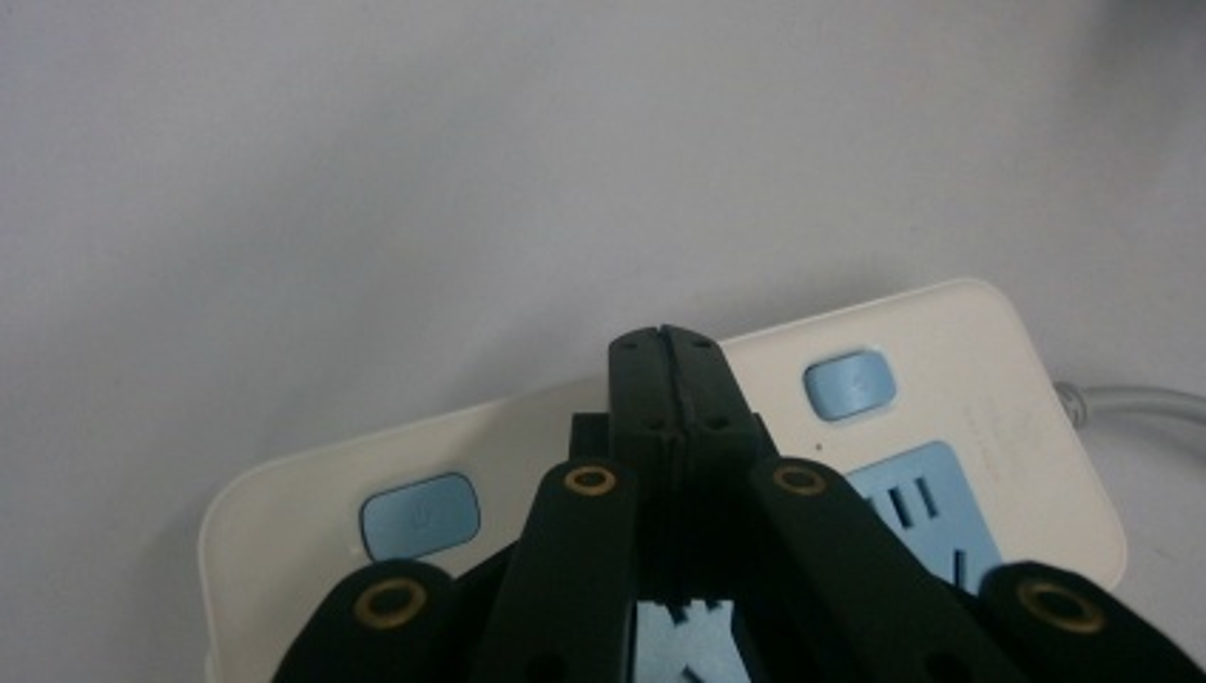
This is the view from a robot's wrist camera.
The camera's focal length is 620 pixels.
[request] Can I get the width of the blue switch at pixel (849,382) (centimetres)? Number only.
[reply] 1.1
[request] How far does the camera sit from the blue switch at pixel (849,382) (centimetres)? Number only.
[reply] 12.5
